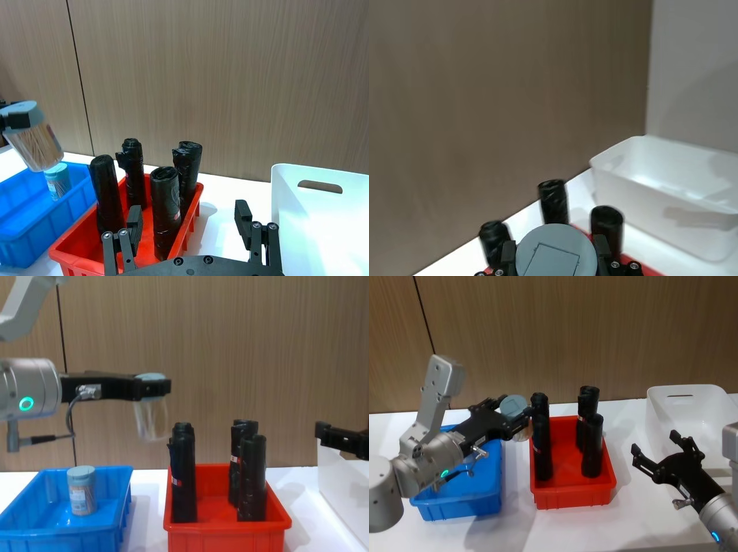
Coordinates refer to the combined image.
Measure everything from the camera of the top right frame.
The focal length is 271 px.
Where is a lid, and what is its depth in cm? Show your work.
Position in the image: (552, 265)
Edges: (516, 268), (596, 259)
Apparent size = sqrt((596 - 516)^2 + (268 - 259)^2) = 81 px
Physical size ≈ 4.9 cm
Depth = focal length * physical size / apparent size = 271 * 4.9 / 81 = 16.4 cm
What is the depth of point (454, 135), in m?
0.50
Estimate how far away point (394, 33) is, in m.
0.39
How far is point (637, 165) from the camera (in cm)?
70.4
